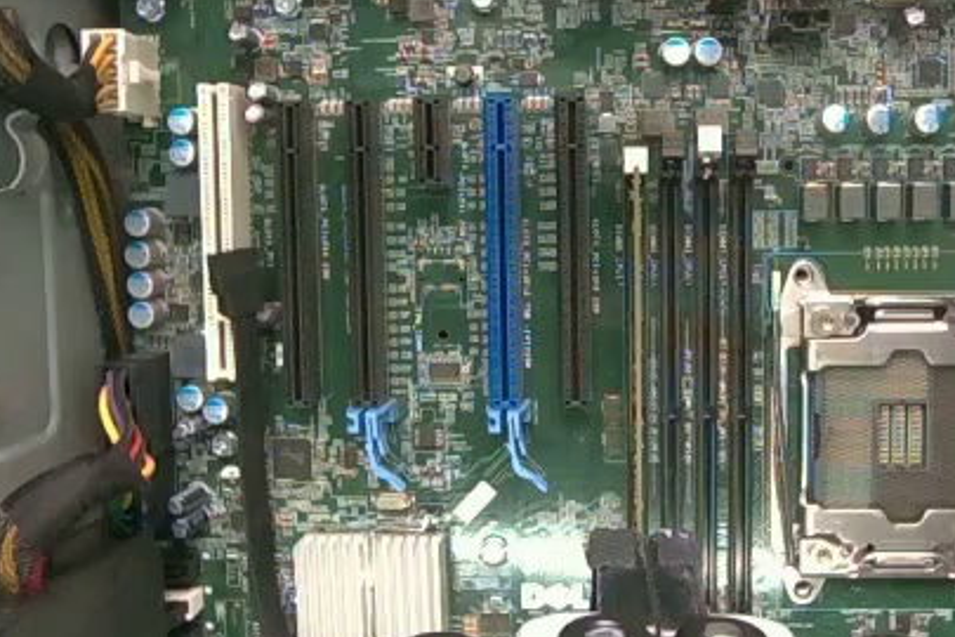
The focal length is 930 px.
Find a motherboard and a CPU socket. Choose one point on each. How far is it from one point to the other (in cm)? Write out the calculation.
Motherboard: at (644, 237), depth: about 27.2 cm
CPU socket: at (906, 425), depth: about 27.2 cm
Difference in the image plane: about 9.5 cm
Depth difference = 27.2 - 27.2 = 0.0 cm
Total distance = sqrt(difference in the image plane^2 + depth difference^2) = sqrt(9.5^2 + 0.0^2) = 9.5 cm
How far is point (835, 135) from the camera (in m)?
0.270
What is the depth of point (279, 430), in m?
0.283
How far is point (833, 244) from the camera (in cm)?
27.2
